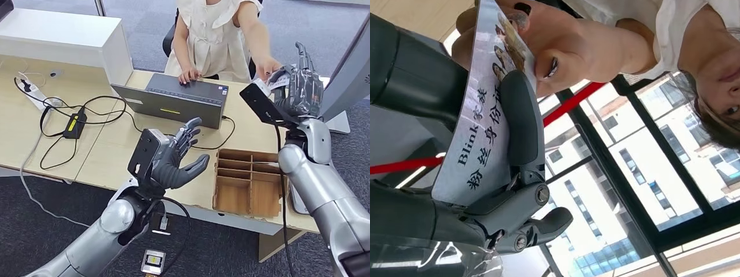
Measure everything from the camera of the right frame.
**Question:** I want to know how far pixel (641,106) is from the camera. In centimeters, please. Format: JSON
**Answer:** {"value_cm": 352.4}

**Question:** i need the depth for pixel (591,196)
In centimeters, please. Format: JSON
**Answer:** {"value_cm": 374.8}

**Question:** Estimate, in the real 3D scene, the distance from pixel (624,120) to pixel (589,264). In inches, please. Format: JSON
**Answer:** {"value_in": 77.9}

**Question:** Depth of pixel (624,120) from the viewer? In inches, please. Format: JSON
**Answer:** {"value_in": 141.9}

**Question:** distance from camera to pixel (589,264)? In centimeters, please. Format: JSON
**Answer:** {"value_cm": 374.0}

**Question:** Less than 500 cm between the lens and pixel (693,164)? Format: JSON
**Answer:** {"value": true}

